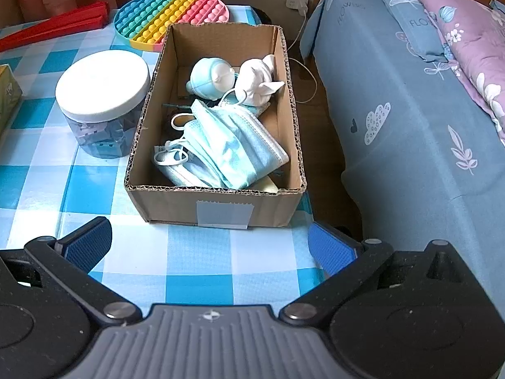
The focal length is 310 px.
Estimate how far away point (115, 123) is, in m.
0.28
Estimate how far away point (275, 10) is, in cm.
119.4
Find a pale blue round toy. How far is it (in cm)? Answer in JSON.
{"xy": [209, 75], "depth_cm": 31.2}
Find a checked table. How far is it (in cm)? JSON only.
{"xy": [29, 173], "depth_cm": 30.2}
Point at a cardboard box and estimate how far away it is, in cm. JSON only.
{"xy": [213, 203], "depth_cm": 22.8}
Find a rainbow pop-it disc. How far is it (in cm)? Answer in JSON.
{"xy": [172, 16], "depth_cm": 48.0}
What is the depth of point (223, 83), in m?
0.32
